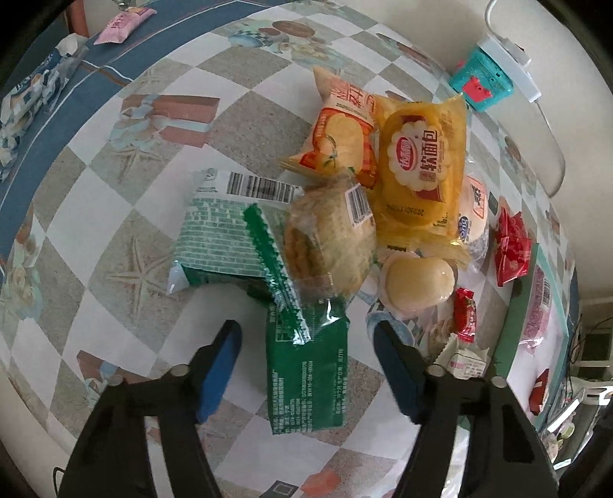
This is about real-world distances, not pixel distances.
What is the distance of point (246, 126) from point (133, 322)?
0.147 meters

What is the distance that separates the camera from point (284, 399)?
0.327 ft

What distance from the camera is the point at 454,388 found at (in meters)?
0.063

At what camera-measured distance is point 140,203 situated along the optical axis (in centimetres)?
11.7

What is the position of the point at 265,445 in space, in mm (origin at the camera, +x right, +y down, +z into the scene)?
(-25, 117, 116)

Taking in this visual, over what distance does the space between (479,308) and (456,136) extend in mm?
156

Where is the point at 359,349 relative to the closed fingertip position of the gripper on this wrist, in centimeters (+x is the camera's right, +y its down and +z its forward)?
(3.5, 2.0, 1.0)

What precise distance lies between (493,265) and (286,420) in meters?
0.235

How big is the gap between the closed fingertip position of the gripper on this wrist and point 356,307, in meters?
0.036

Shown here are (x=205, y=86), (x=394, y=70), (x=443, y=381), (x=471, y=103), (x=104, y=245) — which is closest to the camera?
(x=443, y=381)

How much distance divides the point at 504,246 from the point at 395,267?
0.124 m

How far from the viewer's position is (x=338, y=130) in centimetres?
11.7

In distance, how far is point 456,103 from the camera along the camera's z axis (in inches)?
3.92

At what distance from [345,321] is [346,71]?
22.8 centimetres

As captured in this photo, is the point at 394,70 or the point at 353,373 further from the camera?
the point at 394,70

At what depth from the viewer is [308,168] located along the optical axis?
12.5 cm

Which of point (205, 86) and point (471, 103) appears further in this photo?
point (471, 103)

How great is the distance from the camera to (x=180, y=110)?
13.0 centimetres

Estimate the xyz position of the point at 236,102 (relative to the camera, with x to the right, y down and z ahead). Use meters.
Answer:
(-0.052, -0.121, 0.142)

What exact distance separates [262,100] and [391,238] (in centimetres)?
13.9

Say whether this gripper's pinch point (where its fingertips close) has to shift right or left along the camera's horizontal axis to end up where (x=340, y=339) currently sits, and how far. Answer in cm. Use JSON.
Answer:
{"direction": "right", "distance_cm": 1.8}

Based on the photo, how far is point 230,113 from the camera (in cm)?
13.9

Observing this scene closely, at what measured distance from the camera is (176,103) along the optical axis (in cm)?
13.0

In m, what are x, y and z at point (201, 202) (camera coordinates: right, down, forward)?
(-0.049, -0.029, 0.101)

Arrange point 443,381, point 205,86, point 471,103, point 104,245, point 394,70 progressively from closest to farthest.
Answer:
point 443,381 → point 104,245 → point 205,86 → point 394,70 → point 471,103

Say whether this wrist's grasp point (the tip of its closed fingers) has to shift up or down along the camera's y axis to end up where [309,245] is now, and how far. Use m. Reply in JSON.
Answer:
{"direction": "up", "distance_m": 0.041}

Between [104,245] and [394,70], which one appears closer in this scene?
[104,245]
